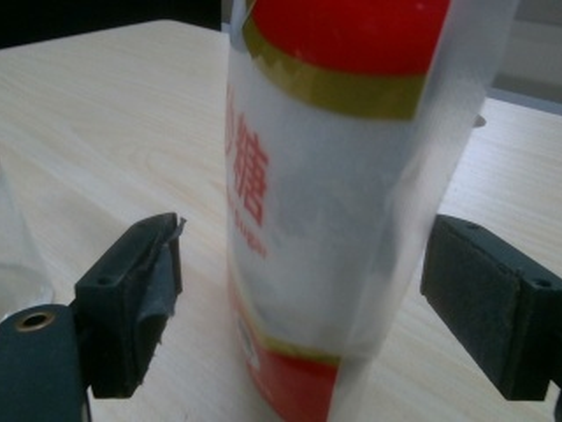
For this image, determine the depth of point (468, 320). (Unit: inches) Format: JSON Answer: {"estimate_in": 3.3}
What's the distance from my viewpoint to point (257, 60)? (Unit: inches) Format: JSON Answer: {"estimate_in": 3.0}
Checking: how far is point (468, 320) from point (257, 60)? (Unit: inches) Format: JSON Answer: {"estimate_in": 2.8}
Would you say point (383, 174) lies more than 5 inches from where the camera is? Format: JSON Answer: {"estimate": false}
